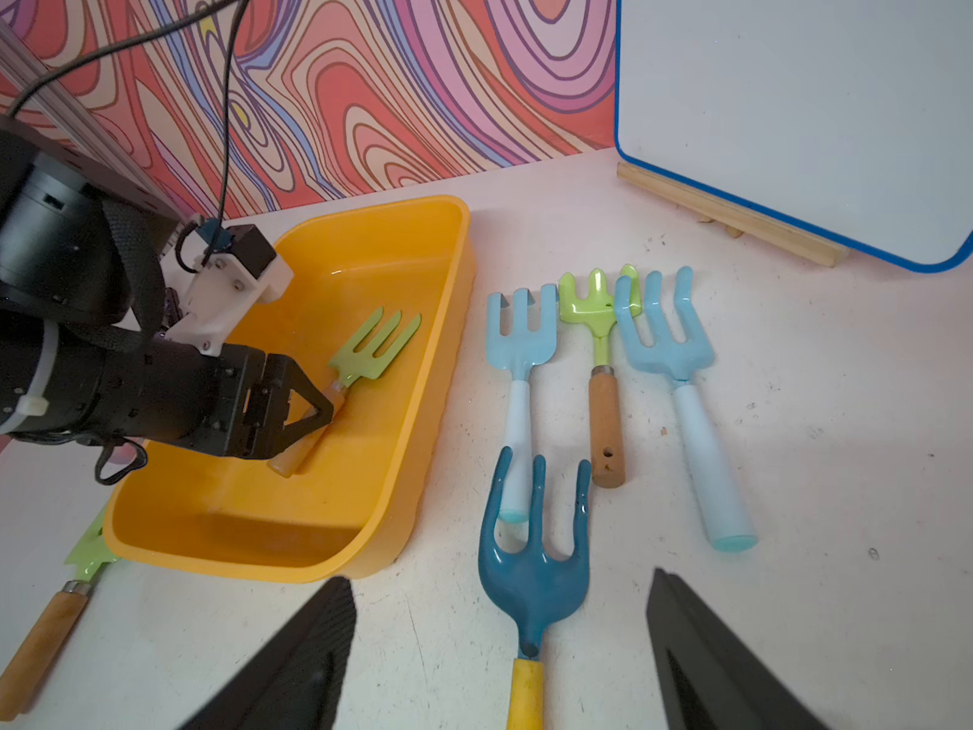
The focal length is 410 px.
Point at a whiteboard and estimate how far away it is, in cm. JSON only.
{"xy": [873, 120], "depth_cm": 25.2}
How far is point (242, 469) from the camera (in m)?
0.386
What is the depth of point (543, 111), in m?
0.539
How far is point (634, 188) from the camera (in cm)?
47.0
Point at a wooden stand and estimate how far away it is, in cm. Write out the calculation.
Location: (735, 216)
Edge pixels: (617, 175), (840, 261)
Span in the image = √((840 − 617)² + (261 − 175)²) = 239 px
Real span ≈ 22.0 cm
Distance = focal length × real span ÷ span in the image = 410 × 22.0 ÷ 239 = 37.7 cm
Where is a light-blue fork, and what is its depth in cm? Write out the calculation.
Location: (674, 358)
Edge pixels: (648, 274), (722, 551)
Span in the image = √((722 − 648)² + (551 − 274)²) = 287 px
Real span ≈ 20.8 cm
Distance = focal length × real span ÷ span in the image = 410 × 20.8 ÷ 287 = 29.7 cm
